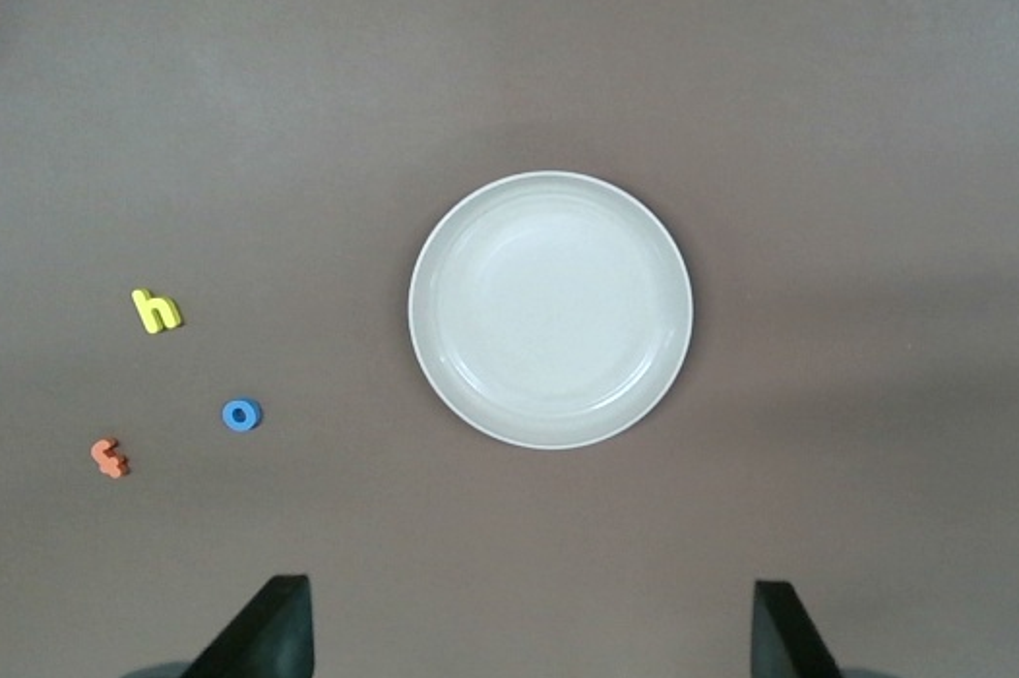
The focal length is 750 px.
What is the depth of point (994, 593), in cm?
59.1
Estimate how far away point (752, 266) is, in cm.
54.0
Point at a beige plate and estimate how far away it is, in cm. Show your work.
Position in the image: (551, 308)
Opposite edges: (407, 309), (694, 309)
Apparent span = 694 − 407 = 287 px
Real span ≈ 20.0 cm
Distance = focal length × real span / apparent span = 750 × 20.0 / 287 = 52.3 cm
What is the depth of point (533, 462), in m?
0.573
